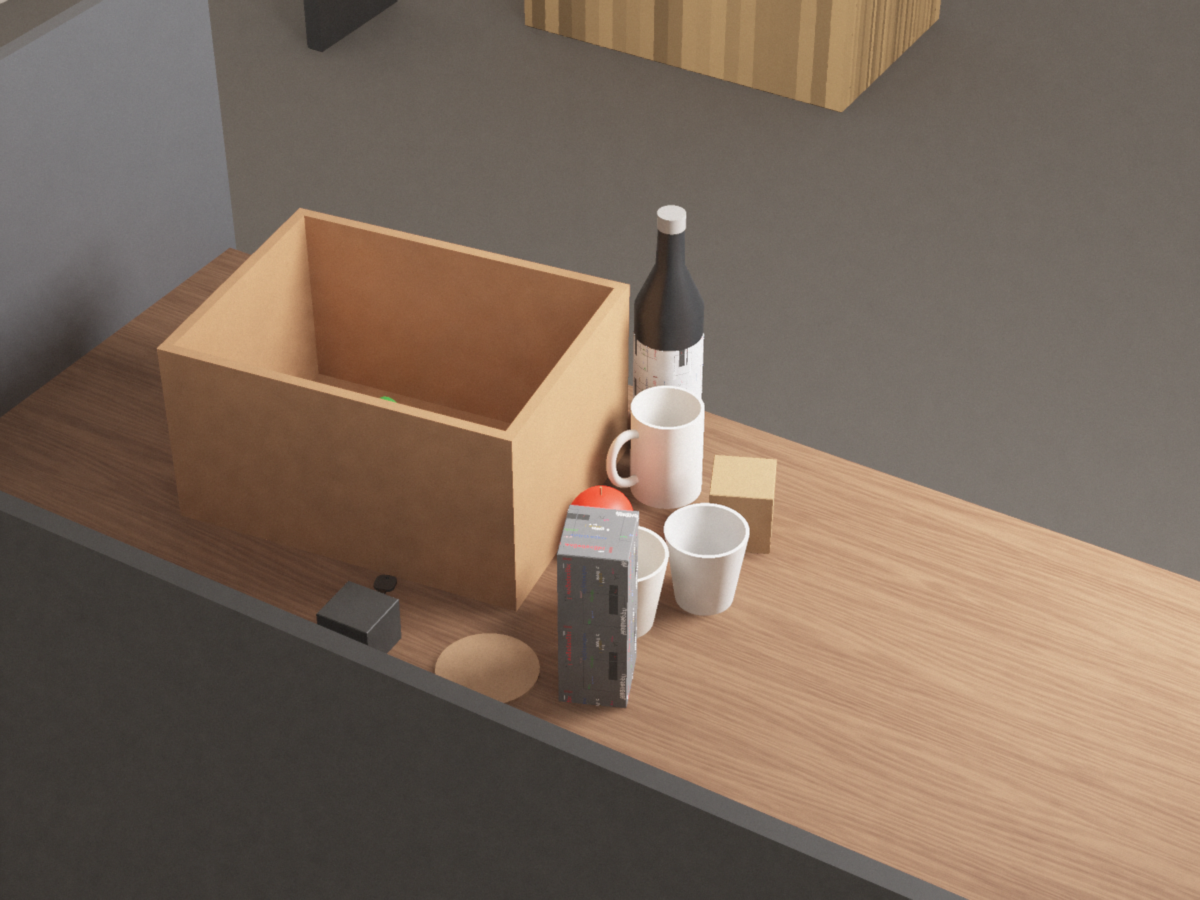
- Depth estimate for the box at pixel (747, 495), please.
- ~2.31 meters
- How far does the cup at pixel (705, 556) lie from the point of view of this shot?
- ~2.21 meters
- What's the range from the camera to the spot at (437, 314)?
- ~2.48 meters
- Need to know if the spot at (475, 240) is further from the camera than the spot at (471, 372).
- yes
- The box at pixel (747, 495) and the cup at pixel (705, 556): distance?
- ~0.12 meters
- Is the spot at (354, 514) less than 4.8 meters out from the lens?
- yes
